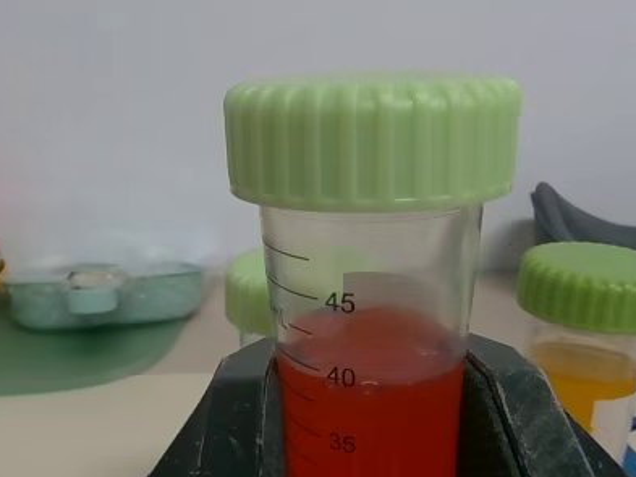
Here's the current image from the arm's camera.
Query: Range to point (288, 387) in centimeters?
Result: 8.3 cm.
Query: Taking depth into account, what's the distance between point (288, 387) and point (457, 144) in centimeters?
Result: 3.8 cm.
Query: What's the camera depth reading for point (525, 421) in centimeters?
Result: 7.2 cm.
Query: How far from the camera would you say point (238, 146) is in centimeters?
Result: 7.3 cm.
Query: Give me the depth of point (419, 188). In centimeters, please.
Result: 6.6 cm.
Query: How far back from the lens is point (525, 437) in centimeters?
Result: 7.0 cm.
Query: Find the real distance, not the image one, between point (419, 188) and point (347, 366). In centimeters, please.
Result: 2.3 cm.
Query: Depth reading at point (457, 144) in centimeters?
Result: 6.6 cm.
